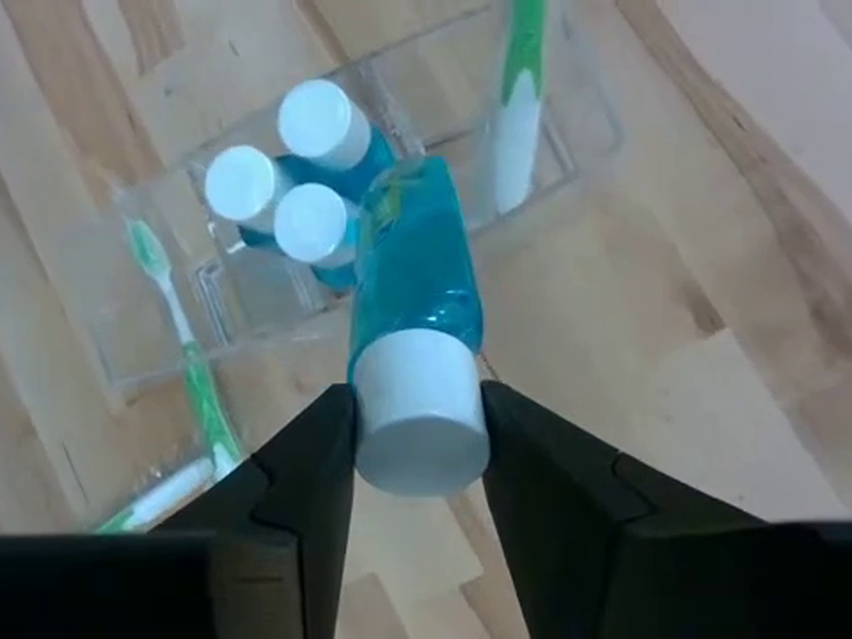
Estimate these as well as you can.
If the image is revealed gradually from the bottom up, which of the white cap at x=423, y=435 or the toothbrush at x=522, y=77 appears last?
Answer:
the toothbrush
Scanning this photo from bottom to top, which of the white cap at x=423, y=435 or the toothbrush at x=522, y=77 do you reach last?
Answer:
the toothbrush
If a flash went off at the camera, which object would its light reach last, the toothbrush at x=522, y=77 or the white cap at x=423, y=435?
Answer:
the toothbrush
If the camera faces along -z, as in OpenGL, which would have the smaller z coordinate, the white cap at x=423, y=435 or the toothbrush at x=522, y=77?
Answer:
the toothbrush
